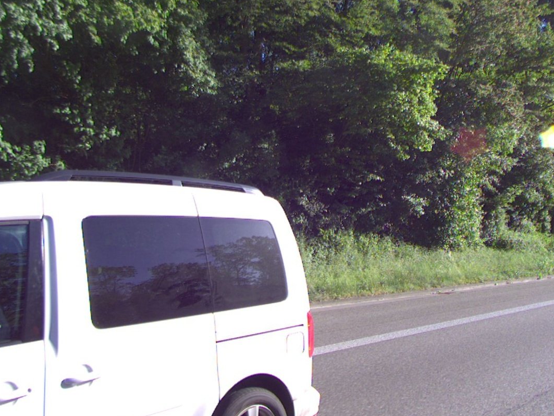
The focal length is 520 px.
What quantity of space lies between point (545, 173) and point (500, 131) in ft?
34.1

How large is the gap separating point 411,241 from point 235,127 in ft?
30.6

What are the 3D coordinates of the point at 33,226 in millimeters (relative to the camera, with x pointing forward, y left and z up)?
(2271, 1102, -79)

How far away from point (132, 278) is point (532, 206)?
30265 millimetres

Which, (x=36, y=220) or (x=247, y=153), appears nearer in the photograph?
(x=36, y=220)

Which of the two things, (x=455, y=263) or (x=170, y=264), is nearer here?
(x=170, y=264)

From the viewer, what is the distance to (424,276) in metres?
15.1

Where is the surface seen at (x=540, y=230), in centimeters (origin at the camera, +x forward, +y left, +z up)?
(2987, -1465, -127)

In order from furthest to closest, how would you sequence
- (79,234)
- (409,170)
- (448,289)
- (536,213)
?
(536,213)
(409,170)
(448,289)
(79,234)

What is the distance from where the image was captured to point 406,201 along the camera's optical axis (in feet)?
64.3

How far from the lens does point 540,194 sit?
29100mm

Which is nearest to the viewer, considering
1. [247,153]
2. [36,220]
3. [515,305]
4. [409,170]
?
[36,220]

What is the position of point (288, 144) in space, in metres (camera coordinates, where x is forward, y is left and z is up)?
(21.46, -0.44, 2.49)

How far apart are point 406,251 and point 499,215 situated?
34.6 ft

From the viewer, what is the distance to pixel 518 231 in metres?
26.4

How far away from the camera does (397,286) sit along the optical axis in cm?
1396

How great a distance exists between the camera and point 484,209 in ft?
89.4

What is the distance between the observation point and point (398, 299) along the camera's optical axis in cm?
1220

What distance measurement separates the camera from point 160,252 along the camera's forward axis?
106 inches

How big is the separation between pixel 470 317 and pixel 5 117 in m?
10.3

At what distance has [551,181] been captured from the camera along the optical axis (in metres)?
30.7

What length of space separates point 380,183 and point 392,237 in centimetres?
195

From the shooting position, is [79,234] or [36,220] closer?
[36,220]
